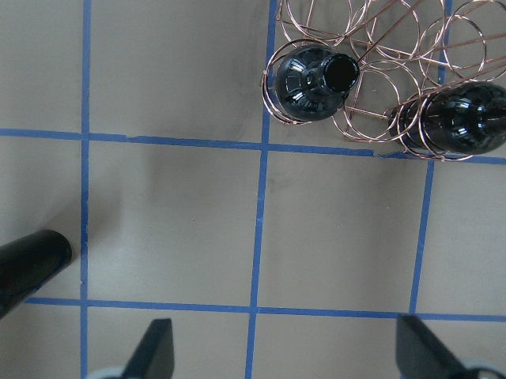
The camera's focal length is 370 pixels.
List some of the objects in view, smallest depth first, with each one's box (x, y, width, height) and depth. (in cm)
- dark glass bottle: [275, 44, 85, 78]; 30.8 cm
- dark glass bottle: [399, 82, 107, 73]; 34.6 cm
- dark glass bottle: [0, 231, 72, 87]; 42.0 cm

